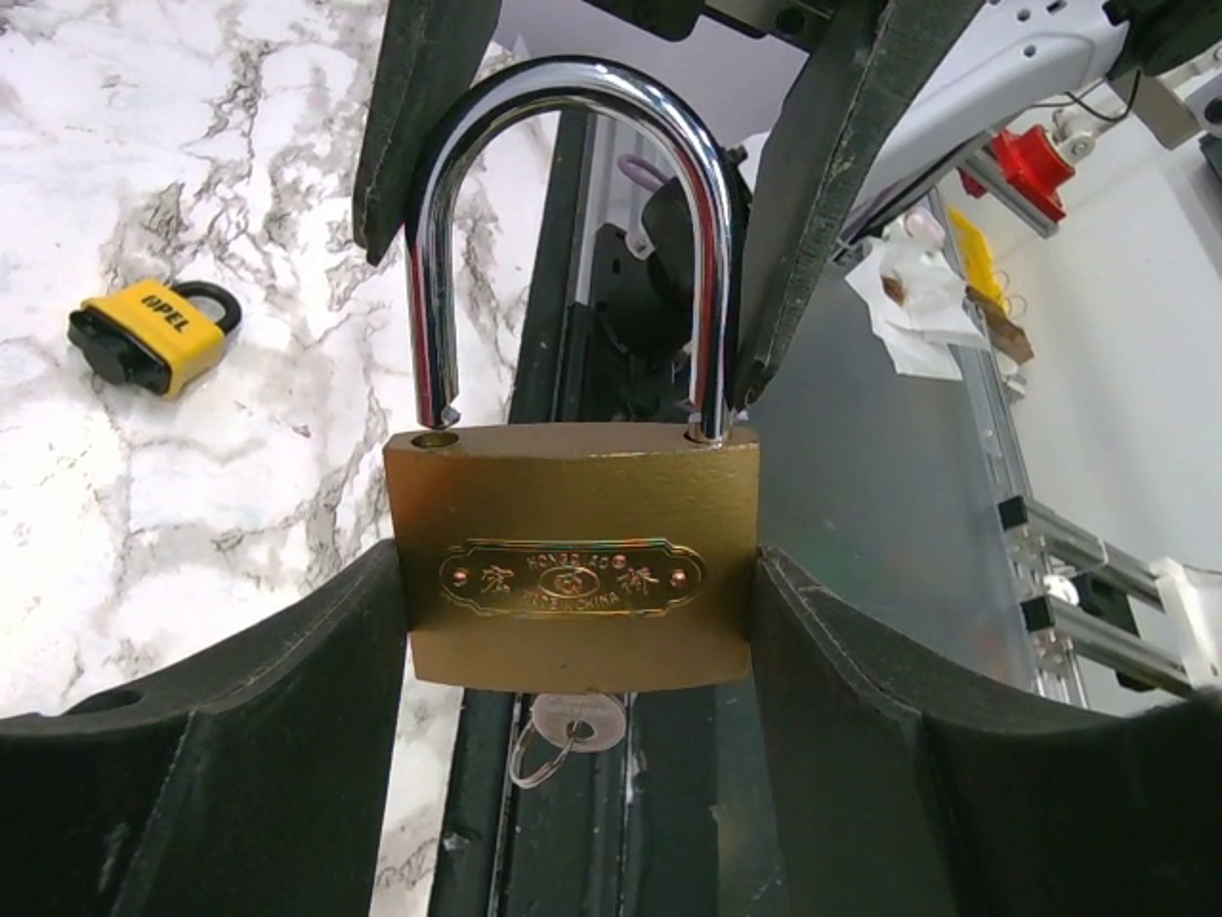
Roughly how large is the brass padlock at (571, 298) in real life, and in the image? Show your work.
Real span: about 11.0 cm
Opposite edges: (571, 58), (571, 692)
Span in the image = 692 - 58 = 634 px
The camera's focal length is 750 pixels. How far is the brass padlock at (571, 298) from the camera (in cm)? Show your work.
Depth = focal length * real span / span in the image = 750 * 11.0 / 634 = 13.0 cm
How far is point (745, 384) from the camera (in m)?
0.126
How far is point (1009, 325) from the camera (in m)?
2.290
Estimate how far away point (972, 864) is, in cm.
5.9
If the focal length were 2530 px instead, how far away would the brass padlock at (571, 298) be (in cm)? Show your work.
Depth = focal length * real span / span in the image = 2530 * 11.0 / 634 = 43.9 cm
